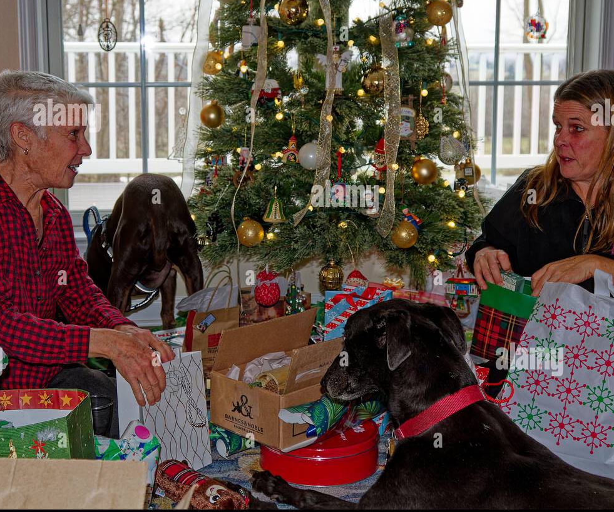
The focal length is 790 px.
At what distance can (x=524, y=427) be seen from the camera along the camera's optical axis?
193 cm

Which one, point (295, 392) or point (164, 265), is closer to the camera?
point (295, 392)

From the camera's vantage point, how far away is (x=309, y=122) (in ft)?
10.6

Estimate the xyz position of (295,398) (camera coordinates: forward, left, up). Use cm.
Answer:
(228, 3, -41)

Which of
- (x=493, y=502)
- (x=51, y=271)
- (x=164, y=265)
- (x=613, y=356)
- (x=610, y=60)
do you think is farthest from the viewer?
(x=610, y=60)

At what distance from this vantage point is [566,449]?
1.86 metres

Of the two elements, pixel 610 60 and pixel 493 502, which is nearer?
pixel 493 502

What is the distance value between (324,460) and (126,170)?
2.36 metres

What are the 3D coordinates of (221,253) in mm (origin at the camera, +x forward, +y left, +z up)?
(3365, 361, 11)

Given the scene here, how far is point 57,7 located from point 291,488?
9.48ft

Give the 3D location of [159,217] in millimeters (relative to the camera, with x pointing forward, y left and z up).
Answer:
(3088, 574, 149)

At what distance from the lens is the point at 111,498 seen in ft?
4.32

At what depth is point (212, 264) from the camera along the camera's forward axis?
3717 millimetres

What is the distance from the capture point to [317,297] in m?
3.64

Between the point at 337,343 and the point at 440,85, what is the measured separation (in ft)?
4.77

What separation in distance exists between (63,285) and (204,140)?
4.26 ft

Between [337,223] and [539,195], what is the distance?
115 centimetres

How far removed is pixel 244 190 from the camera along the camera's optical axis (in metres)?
3.30

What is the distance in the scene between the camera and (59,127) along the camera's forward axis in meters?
2.09

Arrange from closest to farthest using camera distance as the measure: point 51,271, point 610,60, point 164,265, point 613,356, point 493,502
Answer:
point 493,502
point 613,356
point 51,271
point 164,265
point 610,60

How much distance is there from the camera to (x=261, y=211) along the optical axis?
3.36 m

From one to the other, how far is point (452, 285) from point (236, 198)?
40.0 inches

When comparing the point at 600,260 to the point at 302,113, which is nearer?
the point at 600,260
